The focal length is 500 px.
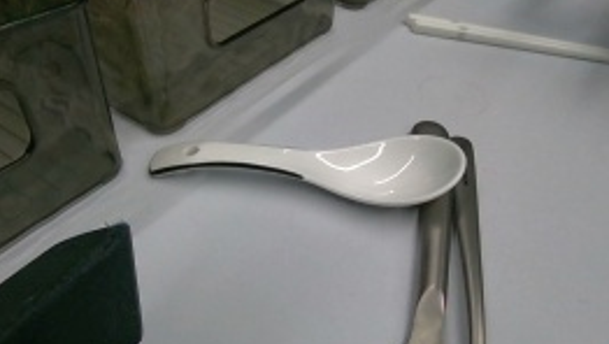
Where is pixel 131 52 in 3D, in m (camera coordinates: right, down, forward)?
(-0.072, -0.050, 0.218)

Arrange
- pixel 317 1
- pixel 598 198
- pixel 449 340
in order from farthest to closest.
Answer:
1. pixel 317 1
2. pixel 598 198
3. pixel 449 340

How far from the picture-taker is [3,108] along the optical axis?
0.815 ft

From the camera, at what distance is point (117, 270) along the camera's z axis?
0.075 m

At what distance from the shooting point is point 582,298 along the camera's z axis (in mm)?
187

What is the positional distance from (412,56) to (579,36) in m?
0.136

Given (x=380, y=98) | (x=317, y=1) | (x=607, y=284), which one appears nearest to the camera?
(x=607, y=284)

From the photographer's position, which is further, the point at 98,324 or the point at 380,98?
the point at 380,98

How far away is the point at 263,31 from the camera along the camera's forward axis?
26.9 cm

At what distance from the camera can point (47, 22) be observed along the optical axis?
0.169 meters

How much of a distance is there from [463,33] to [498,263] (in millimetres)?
191

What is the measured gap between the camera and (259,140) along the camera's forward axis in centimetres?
24.6

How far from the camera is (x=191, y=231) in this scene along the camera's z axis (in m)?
0.203

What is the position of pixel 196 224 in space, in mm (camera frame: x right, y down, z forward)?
(-43, 21, 206)

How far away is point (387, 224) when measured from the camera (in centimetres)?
21.0

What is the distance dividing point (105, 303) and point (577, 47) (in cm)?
35.3

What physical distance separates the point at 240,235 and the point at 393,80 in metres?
0.142

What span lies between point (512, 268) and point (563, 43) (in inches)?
8.31

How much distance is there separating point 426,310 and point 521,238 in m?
0.061

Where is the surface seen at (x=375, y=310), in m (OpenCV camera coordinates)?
(0.026, 0.051, 0.179)

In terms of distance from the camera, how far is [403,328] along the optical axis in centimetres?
17.4

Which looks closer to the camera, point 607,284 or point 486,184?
point 607,284

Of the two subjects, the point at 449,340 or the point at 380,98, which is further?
the point at 380,98
